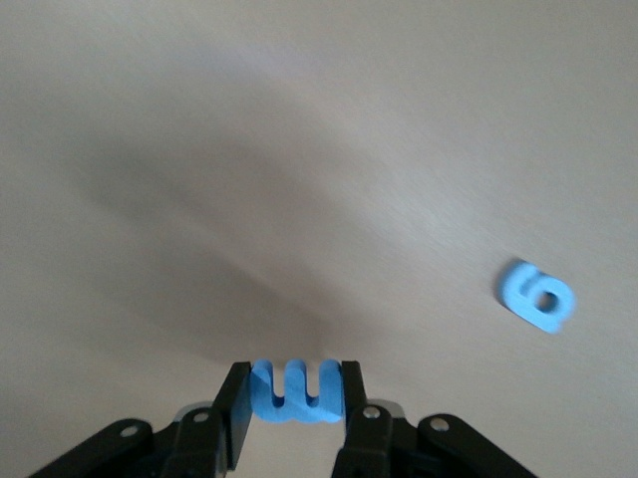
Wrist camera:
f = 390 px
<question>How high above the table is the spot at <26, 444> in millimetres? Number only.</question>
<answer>0</answer>
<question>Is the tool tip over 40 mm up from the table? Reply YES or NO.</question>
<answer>NO</answer>
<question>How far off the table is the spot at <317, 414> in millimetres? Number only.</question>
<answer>28</answer>
